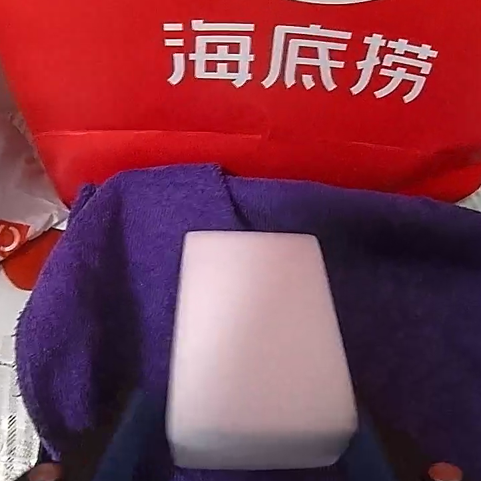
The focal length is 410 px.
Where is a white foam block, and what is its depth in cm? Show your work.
Position in the image: (260, 380)
Endpoints: (172, 350), (344, 350)
Size in the image = 344 − 172 = 172 px
Actual size ≈ 4.9 cm
Distance = focal length × actual size ÷ size in the image = 410 × 4.9 ÷ 172 = 11.7 cm
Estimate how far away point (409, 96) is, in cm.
13.6
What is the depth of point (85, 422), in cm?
12.1
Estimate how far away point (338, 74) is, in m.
0.129
